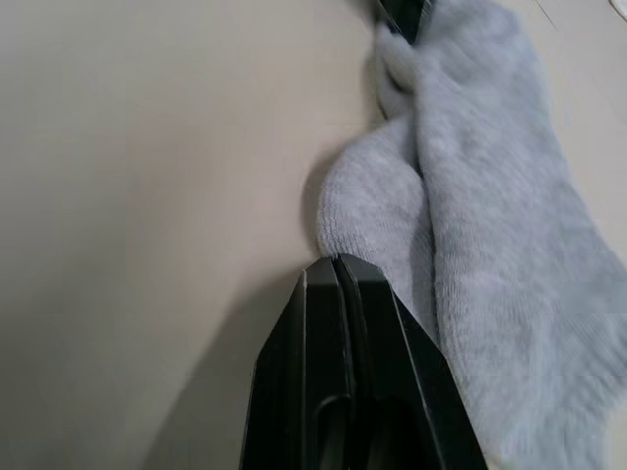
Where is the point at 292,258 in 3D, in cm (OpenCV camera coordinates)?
(-0.5, 0.7, 10.2)

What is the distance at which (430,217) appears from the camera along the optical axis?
0.355 feet

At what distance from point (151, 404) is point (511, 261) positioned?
9.5cm

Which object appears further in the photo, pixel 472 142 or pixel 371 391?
pixel 472 142

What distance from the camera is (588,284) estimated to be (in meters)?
0.123

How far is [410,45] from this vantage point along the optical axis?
145mm

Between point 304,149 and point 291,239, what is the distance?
30mm

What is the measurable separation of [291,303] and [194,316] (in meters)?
0.028

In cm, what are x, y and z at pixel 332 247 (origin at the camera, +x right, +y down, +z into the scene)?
(0.5, 0.4, 9.6)

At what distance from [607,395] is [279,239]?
10.0 cm

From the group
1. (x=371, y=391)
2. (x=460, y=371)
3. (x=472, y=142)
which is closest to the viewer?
(x=371, y=391)

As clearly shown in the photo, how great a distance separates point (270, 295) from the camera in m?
0.096

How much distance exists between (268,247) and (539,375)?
3.00 inches

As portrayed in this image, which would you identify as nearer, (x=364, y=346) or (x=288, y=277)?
(x=364, y=346)

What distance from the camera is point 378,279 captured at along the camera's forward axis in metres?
0.076

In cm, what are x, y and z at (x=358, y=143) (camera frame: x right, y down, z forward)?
(1.3, -2.6, 11.2)

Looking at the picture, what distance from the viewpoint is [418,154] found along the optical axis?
11.4cm

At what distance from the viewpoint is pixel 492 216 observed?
0.110m

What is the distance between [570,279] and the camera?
12.1 cm

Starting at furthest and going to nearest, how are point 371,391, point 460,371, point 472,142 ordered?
point 472,142 → point 460,371 → point 371,391

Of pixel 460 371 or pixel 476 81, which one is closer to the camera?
pixel 460 371

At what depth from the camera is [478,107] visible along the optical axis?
0.132m

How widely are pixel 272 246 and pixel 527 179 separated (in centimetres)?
8.8
